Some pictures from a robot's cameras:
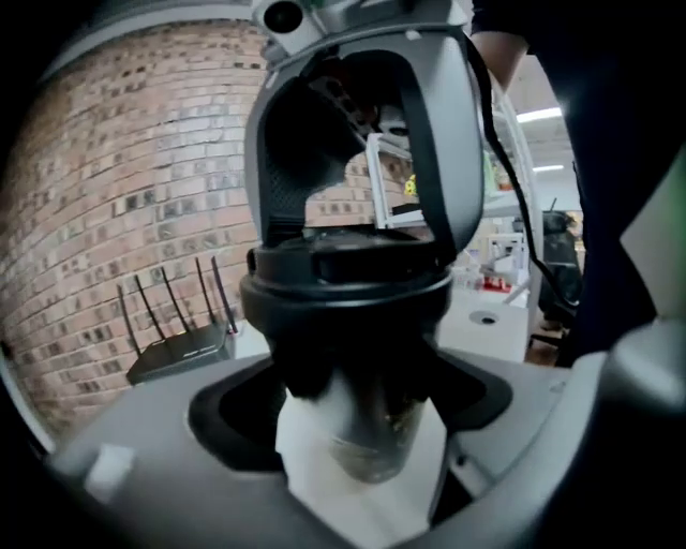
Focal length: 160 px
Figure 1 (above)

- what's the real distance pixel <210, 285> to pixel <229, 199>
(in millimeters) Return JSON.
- {"answer_mm": 273}
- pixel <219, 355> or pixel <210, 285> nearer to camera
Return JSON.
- {"answer": "pixel <219, 355>"}
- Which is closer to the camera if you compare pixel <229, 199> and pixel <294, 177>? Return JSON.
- {"answer": "pixel <294, 177>"}
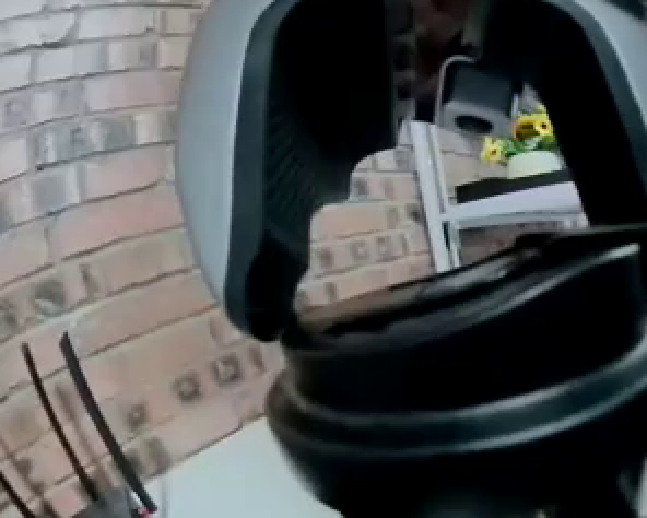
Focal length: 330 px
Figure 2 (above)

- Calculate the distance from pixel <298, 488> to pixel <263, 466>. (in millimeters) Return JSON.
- {"answer_mm": 82}
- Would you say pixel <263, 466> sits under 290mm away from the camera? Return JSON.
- {"answer": false}
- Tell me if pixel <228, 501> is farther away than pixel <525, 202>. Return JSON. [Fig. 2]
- {"answer": false}
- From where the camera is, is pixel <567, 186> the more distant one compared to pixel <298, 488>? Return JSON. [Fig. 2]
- {"answer": true}
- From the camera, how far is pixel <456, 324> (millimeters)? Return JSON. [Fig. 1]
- {"answer_mm": 290}
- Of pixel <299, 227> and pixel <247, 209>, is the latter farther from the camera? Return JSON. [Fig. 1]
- {"answer": true}
